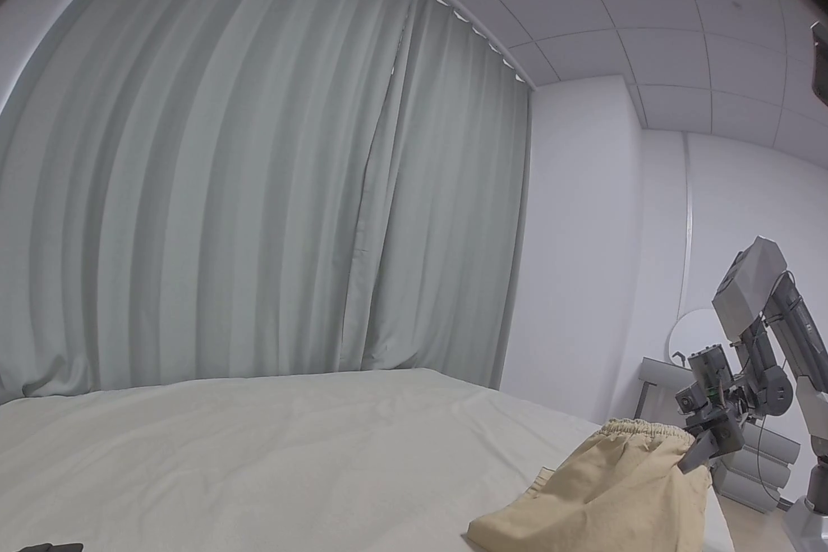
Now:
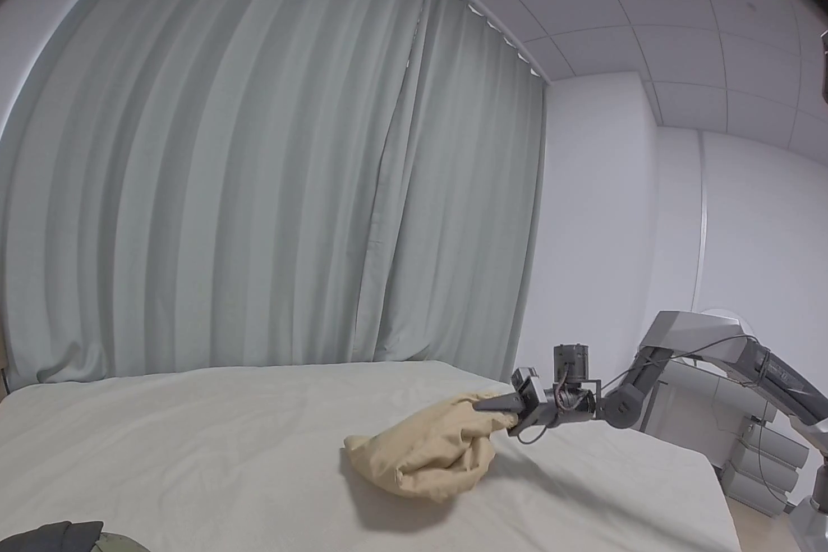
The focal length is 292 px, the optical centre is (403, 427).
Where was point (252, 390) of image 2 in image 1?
[236, 403]
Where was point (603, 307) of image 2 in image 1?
[591, 310]
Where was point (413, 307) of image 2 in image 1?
[400, 315]
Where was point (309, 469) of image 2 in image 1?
[291, 485]
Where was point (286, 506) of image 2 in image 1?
[267, 525]
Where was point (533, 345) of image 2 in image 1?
[521, 351]
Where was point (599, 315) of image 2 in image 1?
[586, 319]
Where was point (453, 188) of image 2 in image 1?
[439, 195]
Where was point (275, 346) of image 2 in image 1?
[261, 356]
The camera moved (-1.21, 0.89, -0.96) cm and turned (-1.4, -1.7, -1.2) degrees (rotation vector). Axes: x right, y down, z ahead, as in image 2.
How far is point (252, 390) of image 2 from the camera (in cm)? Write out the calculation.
In image 1: (236, 403)
Lens distortion: too large to triangulate
Estimated depth ≈ 75.7 cm
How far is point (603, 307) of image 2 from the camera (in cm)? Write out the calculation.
In image 1: (591, 310)
Lens distortion: too large to triangulate
Estimated depth ≈ 173.5 cm
